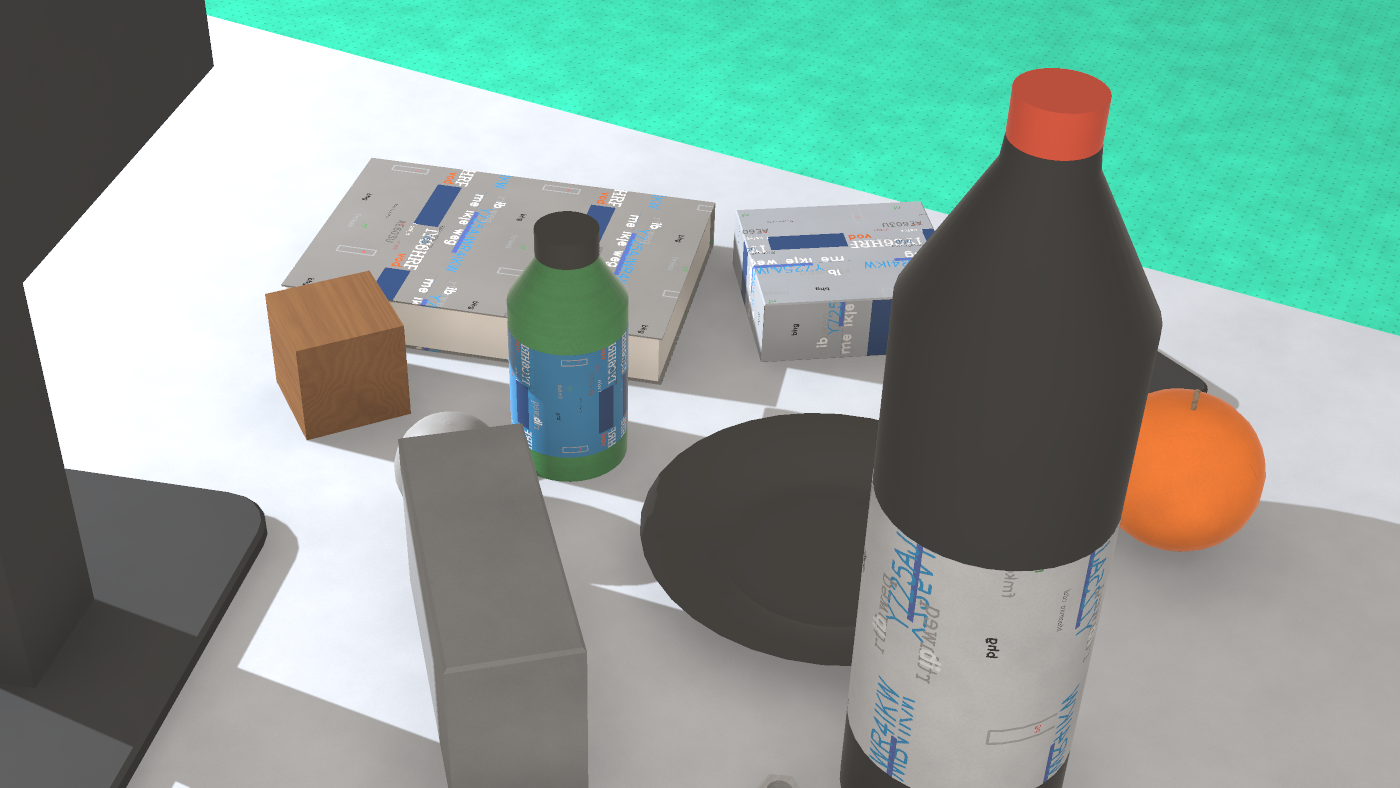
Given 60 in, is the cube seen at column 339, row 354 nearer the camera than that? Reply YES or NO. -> YES
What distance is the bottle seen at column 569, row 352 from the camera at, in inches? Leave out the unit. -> 33.2
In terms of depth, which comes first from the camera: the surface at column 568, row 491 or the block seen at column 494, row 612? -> block seen at column 494, row 612
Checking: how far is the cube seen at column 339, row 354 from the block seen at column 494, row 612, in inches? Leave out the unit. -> 9.4
